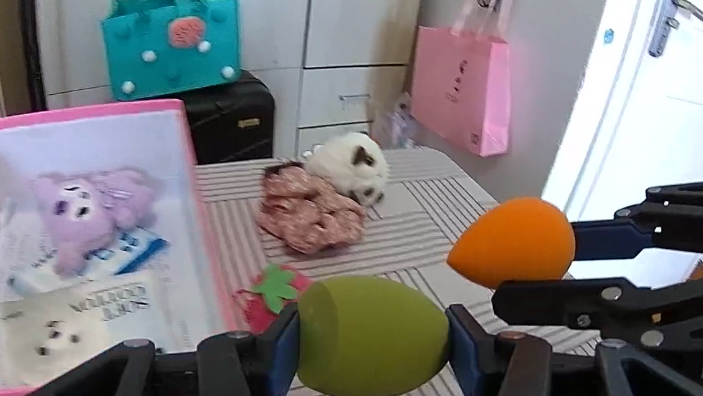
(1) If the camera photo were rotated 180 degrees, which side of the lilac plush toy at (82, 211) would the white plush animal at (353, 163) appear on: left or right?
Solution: Left
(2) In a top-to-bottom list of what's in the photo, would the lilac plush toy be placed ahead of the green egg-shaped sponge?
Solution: Yes
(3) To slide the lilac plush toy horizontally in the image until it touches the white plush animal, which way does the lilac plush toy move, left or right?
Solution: Right
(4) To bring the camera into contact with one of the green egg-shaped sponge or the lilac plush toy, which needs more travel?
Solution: The lilac plush toy
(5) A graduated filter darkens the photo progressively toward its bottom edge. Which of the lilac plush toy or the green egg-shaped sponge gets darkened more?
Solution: The green egg-shaped sponge
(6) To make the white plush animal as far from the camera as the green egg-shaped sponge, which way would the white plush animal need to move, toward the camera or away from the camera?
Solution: Toward the camera
